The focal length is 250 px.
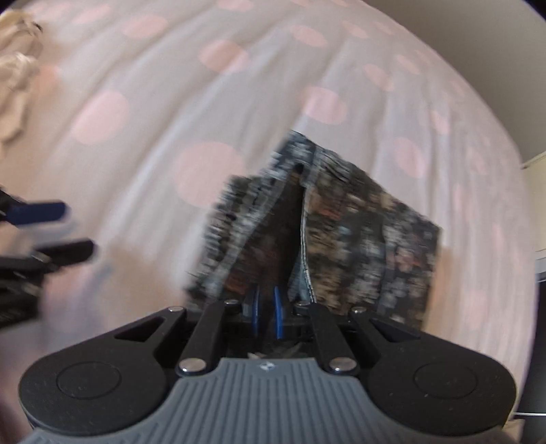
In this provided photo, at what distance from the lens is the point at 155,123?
9.45 inches

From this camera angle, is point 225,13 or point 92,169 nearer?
point 92,169

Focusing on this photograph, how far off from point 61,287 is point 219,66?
0.315 metres

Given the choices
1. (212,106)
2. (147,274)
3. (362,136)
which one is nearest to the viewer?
(147,274)

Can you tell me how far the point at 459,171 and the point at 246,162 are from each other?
41.3 cm

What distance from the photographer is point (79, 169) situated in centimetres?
20.6

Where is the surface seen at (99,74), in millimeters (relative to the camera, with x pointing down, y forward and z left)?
(-198, 231, 217)

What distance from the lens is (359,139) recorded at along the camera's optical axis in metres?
0.313

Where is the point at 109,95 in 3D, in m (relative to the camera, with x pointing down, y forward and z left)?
(-0.158, 0.230, 0.188)

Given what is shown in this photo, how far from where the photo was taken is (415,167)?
1.102 feet

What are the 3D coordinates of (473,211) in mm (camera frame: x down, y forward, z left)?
(-33, 369, -392)

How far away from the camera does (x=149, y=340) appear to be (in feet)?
0.212

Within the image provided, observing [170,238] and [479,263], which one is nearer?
[170,238]

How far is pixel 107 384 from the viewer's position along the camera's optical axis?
0.044 m

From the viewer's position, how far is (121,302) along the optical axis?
0.632 ft

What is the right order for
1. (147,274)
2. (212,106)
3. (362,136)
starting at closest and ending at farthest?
(147,274) → (212,106) → (362,136)

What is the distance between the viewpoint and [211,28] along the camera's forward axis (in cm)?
29.9

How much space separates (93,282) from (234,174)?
0.173m

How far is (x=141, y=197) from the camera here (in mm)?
220

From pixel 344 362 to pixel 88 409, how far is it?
2.50 inches

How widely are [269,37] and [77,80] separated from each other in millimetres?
293

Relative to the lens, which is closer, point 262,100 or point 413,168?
point 262,100

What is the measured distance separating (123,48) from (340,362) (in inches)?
16.13
